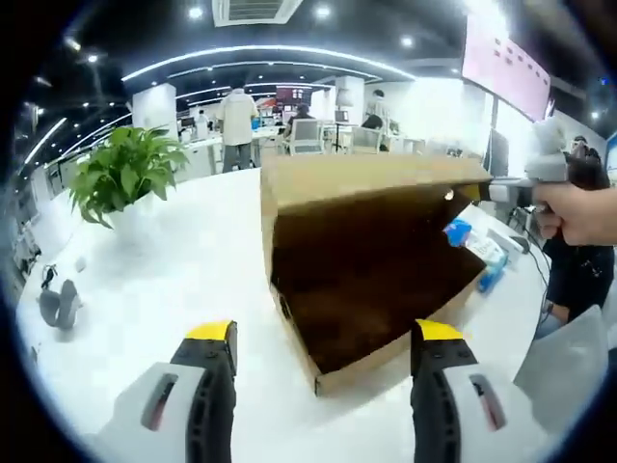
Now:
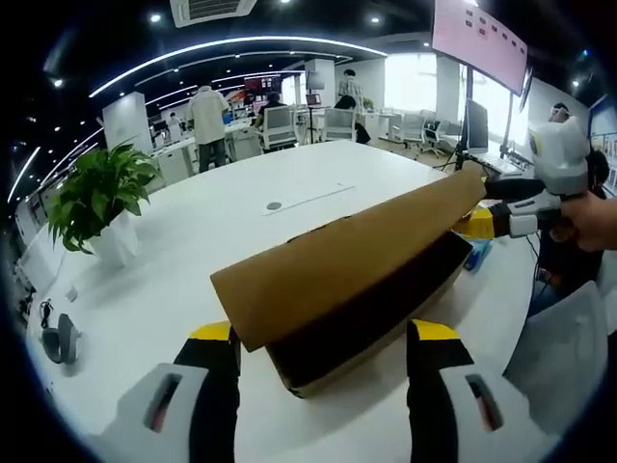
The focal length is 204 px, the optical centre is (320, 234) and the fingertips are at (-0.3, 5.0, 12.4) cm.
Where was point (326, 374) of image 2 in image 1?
[337, 370]
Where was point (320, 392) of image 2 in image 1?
[330, 392]
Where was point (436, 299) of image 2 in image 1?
[447, 314]
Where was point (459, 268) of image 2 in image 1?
[471, 284]
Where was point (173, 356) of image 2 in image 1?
[170, 355]
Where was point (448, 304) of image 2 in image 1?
[459, 320]
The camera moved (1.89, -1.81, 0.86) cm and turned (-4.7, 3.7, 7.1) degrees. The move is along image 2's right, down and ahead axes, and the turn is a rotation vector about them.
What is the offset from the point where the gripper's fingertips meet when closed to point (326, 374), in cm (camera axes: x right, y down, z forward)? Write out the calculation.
Same point in image 1: (337, 370)
Lens distortion: too large to triangulate
Depth by eye: about 14.2 cm
Right of the camera: about 0.5 cm
Down from the camera: about 11.7 cm
Offset = (right, down, depth) - fingertips = (0.5, 11.7, 14.2) - (-0.3, 5.0, 12.4) = (0.8, 6.7, 1.8) cm
Would the fingertips close on that exact spot? no
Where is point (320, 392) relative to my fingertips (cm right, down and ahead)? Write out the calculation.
Same point in image 1: (330, 392)
Lens distortion: large, but it mostly cancels out here
With the camera's turn undone = (330, 392) rotated by (4.7, -3.7, -7.1) degrees = (334, 365)
Shift in y = 365 - 392 = -27 px
Pixels from centre = 365 - 234 = 131 px
Depth = (focal length * move down - pixels from centre * move ahead) / shift = (204 * (-1.81) - 131 * 0.86) / (-27) = (-369.24 - 112.66) / (-27) = -481.9 / (-27) = 17.8 cm
Right of the camera: about 0.0 cm
Down from the camera: about 17.6 cm
Offset = (right, down, depth) - fingertips = (0.0, 17.6, 17.8) - (-0.3, 5.0, 12.4) = (0.3, 12.6, 5.4) cm
Would the fingertips close on that exact spot? no
